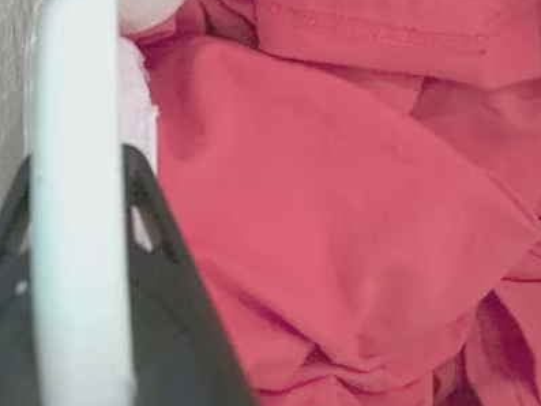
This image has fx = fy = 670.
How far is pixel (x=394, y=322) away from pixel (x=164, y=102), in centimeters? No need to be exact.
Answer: I get 9 centimeters.
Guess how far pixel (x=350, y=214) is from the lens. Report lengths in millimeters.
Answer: Depth: 201 millimeters.
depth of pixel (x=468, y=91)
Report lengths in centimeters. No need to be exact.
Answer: Roughly 22 centimeters.
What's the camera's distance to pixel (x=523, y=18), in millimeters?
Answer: I'd estimate 210 millimeters.
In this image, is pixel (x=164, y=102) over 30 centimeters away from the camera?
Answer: no
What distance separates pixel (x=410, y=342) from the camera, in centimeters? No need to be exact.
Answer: It's 22 centimeters away.
